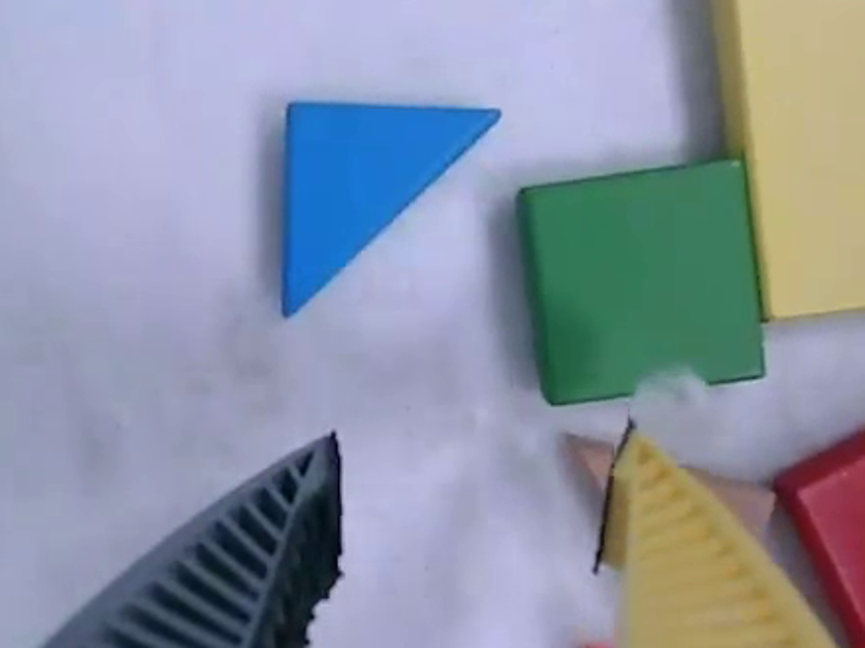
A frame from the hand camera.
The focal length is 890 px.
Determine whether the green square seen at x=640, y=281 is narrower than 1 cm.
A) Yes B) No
B
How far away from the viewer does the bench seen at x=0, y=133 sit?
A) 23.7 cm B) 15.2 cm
B
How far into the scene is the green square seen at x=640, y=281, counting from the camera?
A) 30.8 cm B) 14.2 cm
B
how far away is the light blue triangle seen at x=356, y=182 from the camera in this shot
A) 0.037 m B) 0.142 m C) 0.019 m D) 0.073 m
B
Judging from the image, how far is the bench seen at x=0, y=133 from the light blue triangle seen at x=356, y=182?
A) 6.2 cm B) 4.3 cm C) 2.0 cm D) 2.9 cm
A
